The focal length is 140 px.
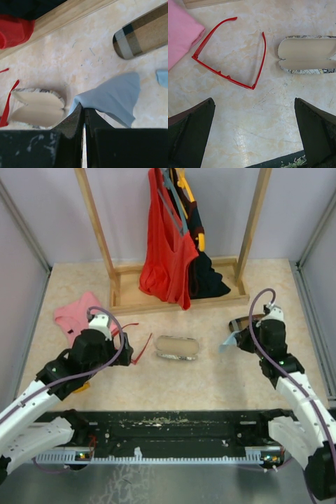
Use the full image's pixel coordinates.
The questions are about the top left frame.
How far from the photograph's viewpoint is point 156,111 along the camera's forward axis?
23.4 centimetres

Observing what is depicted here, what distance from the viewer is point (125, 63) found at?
270mm

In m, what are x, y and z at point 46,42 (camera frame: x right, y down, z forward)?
(-0.103, -0.115, 0.384)

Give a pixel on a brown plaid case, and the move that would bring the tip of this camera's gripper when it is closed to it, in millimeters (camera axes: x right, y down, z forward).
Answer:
(156, 29), offset (113, -108, 65)

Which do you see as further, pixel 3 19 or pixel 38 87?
pixel 38 87

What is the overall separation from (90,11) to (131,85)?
0.20 meters

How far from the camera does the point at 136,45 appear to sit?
9.05 inches

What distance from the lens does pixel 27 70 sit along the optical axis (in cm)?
41.2

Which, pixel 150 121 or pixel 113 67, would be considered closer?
pixel 150 121

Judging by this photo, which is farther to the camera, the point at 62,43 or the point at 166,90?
the point at 62,43

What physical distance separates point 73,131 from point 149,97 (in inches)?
8.28

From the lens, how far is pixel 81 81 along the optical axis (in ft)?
1.04

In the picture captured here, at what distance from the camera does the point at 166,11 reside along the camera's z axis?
207 mm

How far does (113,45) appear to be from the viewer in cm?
25.8

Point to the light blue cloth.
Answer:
(114, 95)

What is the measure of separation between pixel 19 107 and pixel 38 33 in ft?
0.73

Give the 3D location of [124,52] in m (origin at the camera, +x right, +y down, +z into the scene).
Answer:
(0.072, -0.056, 0.243)

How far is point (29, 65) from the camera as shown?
0.41m

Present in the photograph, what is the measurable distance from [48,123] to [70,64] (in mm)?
145
